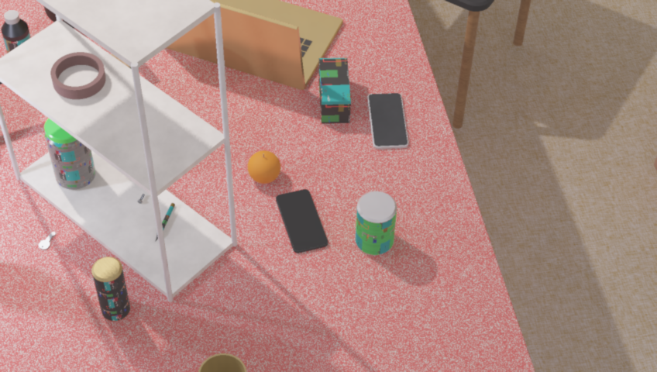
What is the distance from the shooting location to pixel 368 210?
2.21m

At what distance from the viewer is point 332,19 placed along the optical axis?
267.4cm

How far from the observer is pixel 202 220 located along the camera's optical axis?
7.602 feet

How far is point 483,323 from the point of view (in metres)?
2.19

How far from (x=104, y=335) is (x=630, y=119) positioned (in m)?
1.76

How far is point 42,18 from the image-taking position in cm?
267.9

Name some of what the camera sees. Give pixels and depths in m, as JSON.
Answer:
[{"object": "box", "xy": [334, 91], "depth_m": 2.461}]

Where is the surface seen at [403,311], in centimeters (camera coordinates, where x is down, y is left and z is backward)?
(23.1, -13.7, -220.7)

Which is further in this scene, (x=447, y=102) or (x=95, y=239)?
(x=447, y=102)

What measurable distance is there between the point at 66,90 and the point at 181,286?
419mm

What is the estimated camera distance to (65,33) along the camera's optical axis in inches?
86.78

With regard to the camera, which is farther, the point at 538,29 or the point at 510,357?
the point at 538,29

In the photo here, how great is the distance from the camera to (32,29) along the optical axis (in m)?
2.65

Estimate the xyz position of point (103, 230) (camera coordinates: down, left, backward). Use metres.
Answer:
(0.085, 0.430, -2.298)

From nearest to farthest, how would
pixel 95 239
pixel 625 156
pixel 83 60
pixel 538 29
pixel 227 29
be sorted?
pixel 83 60
pixel 95 239
pixel 227 29
pixel 625 156
pixel 538 29

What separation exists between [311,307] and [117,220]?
1.376ft

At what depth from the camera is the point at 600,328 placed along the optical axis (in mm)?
2904

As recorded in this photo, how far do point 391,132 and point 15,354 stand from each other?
86.7 cm
